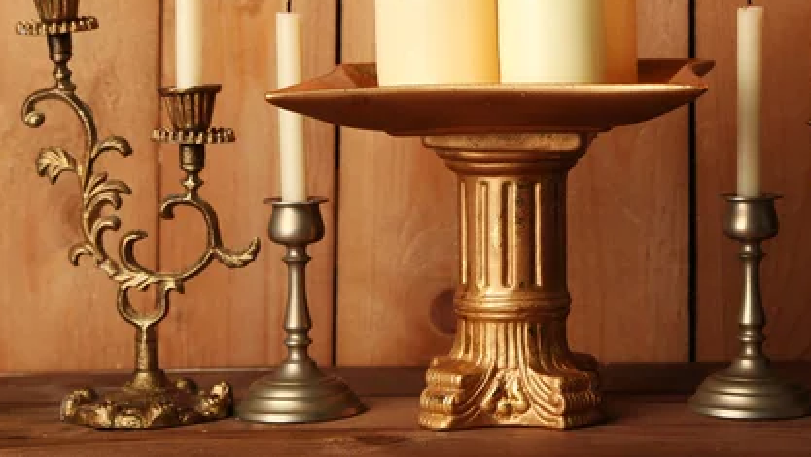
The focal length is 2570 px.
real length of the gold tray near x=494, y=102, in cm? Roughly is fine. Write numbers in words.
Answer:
twenty-eight centimetres
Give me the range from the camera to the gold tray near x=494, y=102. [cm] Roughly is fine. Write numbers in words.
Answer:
one hundred sixty-eight centimetres
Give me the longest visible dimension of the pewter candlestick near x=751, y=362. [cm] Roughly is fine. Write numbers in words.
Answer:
fifteen centimetres
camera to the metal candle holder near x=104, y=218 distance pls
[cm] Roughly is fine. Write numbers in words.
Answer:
one hundred eighty centimetres
